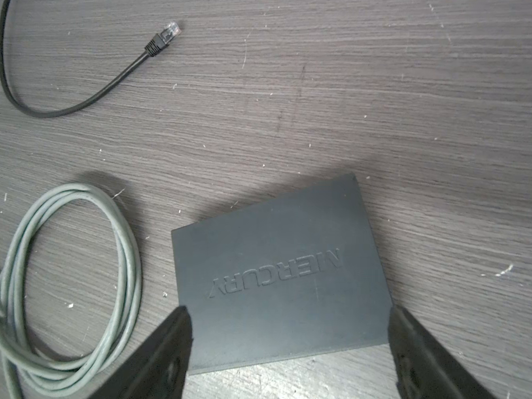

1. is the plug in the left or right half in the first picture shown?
left
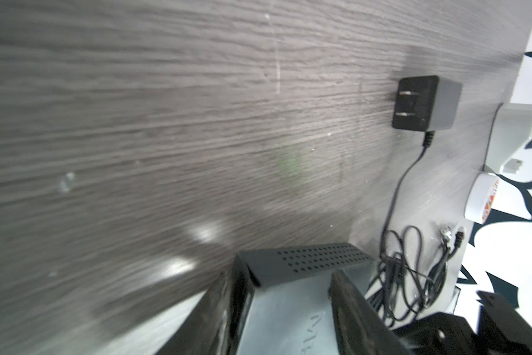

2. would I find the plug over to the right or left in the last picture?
right
